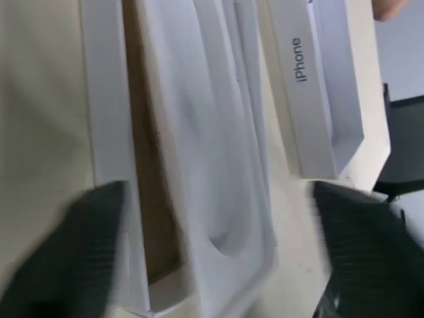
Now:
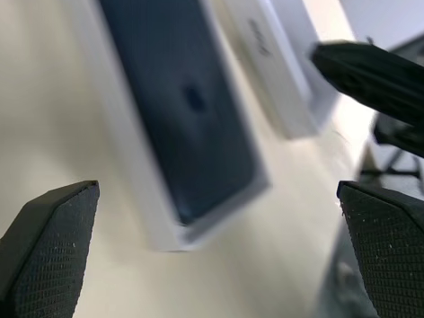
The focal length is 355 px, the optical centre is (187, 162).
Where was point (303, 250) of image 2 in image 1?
[290, 302]
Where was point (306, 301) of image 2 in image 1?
out of view
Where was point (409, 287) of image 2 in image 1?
on the gripper
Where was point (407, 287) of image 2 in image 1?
on the gripper
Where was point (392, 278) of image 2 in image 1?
on the gripper
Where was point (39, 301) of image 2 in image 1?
on the gripper
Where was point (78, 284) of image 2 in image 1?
on the gripper
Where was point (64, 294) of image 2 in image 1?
on the gripper
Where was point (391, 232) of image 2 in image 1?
on the gripper
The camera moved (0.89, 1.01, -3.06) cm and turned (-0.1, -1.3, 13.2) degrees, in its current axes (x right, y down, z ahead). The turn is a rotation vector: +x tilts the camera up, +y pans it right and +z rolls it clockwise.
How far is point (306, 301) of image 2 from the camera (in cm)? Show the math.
Match in image 1: out of view, so can't triangulate
Depth by eye: about 27.4 cm
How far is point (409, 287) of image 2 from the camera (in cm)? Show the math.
Match in image 1: it moves with the camera, so can't triangulate
Depth by eye: about 7.0 cm
